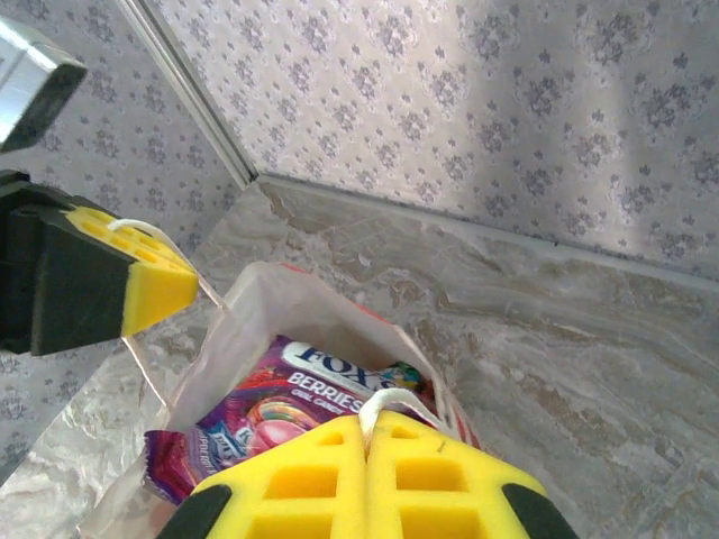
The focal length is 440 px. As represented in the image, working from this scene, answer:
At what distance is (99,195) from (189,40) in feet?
0.965

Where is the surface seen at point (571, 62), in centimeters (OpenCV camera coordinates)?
(20.9, -20.7, 43.3)

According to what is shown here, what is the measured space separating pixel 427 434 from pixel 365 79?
582 mm

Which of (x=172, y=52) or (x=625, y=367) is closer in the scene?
(x=625, y=367)

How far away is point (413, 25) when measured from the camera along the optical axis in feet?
1.604

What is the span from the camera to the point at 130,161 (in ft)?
2.449

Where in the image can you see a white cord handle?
(388,401)

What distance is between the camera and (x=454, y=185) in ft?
2.182

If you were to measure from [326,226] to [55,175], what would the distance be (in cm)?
42.3

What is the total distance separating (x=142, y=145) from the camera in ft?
2.481

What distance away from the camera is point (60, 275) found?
0.569 ft

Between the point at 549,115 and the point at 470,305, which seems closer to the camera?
the point at 549,115

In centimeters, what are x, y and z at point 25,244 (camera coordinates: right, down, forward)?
(-13.1, -1.0, 16.9)

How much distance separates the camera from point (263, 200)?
86.5cm

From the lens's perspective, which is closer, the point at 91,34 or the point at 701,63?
the point at 701,63

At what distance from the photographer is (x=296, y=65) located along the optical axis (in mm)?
633

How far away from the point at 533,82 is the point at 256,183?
59.0cm

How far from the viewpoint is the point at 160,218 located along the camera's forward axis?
0.823 meters
